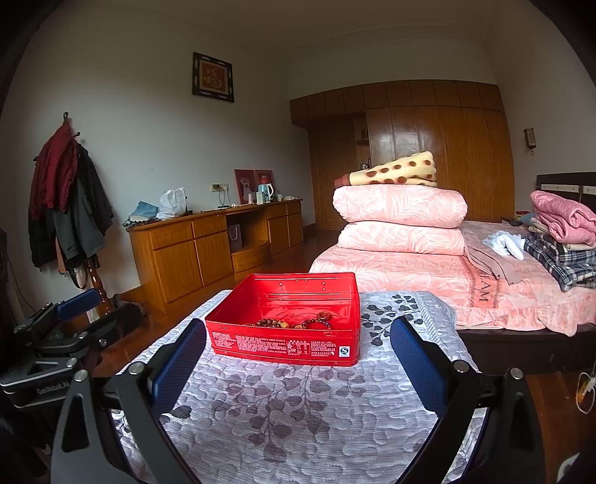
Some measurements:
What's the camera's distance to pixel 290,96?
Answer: 3.50 m.
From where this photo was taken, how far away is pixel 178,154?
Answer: 1.93 m.
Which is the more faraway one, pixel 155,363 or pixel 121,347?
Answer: Pixel 121,347.
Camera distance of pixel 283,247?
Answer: 2.82 m.
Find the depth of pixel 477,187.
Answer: 2.45 m.
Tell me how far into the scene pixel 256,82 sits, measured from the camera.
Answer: 2.75 m.
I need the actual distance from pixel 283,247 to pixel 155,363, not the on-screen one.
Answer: 2.75 m.
